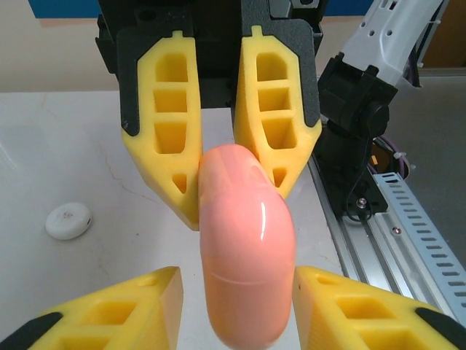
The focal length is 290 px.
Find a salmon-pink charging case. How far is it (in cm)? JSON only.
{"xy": [248, 240], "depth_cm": 6.6}
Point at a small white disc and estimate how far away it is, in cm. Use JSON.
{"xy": [68, 222], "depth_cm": 33.1}
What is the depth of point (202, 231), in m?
0.07
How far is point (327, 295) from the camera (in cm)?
6.9
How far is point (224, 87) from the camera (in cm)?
14.5
